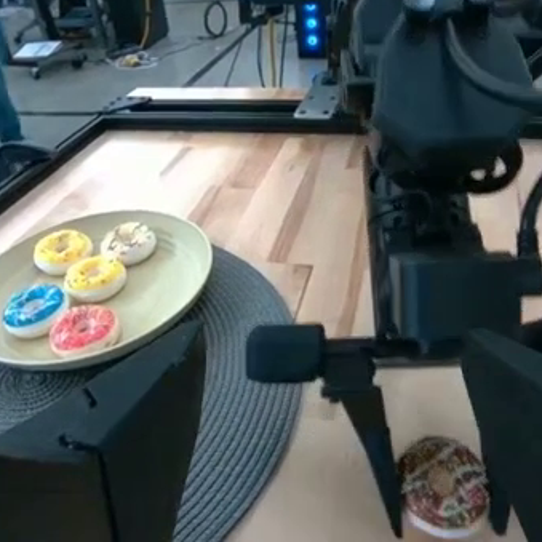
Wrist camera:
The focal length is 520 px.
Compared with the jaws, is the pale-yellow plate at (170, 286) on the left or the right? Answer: left
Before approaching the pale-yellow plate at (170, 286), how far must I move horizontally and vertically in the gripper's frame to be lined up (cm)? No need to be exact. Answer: left by 11 / down by 11
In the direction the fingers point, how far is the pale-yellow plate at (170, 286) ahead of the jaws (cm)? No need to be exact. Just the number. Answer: 30
